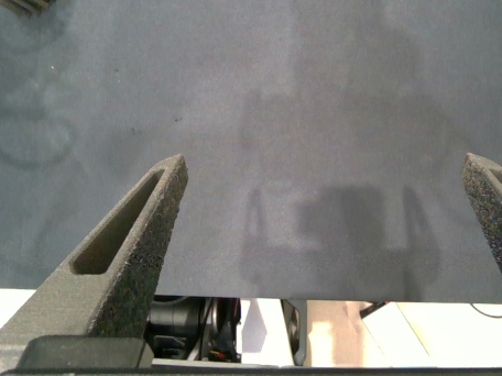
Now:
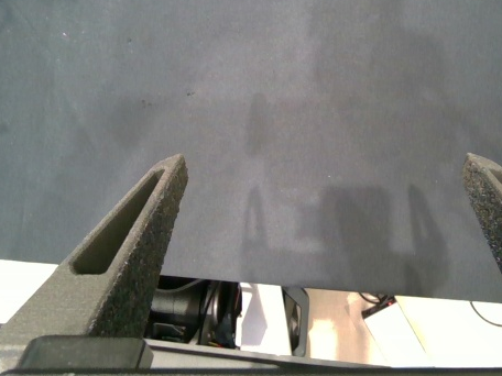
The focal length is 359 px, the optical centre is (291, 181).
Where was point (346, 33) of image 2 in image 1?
[324, 55]
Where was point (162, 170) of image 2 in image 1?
on the gripper
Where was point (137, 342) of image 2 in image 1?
on the gripper
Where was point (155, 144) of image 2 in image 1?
[147, 169]
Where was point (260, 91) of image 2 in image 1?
[245, 114]
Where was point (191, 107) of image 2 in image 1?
[179, 132]
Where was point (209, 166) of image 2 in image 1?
[200, 188]
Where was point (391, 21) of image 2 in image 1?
[366, 42]
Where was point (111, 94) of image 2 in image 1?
[101, 123]
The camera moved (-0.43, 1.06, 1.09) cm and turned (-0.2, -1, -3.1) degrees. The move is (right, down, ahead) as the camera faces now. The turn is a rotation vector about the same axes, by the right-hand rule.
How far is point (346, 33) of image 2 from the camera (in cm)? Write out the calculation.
Match in image 1: (324, 55)
Lens distortion: small
With the camera's turn undone = (324, 55) rotated by (0.2, 1, 3.1) degrees = (337, 55)
Parallax in y = 55 - 33 = 22 px
Pixels from centre = 55 - 181 = -126 px
Depth = (focal length * move down - pixels from centre * move ahead) / parallax = (359 * 1.06 - (-126) * 1.09) / 22 = (380.54 - (-137.34)) / 22 = 517.88 / 22 = 23.5 cm
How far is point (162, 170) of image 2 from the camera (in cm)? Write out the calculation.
Match in image 1: it moves with the camera, so can't triangulate
Estimated depth ~ 10.9 cm
